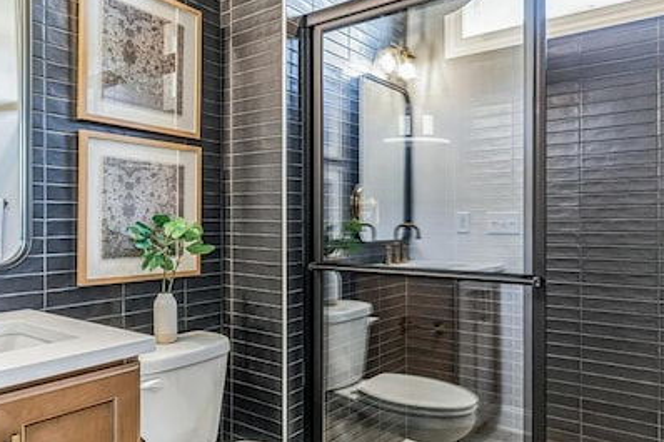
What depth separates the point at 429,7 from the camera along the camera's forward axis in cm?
178

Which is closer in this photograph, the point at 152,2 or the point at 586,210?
the point at 152,2

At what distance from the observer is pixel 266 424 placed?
1821 mm

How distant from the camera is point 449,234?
1.93 m

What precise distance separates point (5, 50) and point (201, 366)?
1.02 meters

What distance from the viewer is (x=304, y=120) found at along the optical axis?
1.88m

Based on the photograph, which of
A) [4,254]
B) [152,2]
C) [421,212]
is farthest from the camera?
[421,212]

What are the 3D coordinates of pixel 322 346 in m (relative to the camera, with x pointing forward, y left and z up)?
(1.89, 0.04, -0.45)

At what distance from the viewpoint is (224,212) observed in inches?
76.7

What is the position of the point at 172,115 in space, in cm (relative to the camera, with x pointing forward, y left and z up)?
(176, 54, 35)

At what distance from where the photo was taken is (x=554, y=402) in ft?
7.14

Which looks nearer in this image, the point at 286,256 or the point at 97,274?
the point at 97,274

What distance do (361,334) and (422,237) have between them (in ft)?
1.44

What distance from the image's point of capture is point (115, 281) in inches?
62.3

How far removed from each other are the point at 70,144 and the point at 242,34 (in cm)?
77

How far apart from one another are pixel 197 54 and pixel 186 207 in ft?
1.78

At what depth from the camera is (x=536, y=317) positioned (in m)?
1.50

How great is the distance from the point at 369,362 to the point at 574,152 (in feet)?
3.78

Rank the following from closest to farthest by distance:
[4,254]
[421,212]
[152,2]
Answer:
1. [4,254]
2. [152,2]
3. [421,212]

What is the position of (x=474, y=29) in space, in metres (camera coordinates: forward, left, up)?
(1.79, -0.47, 0.63)

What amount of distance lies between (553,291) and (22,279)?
1913mm

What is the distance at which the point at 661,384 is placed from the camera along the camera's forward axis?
197 centimetres

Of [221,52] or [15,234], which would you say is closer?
[15,234]
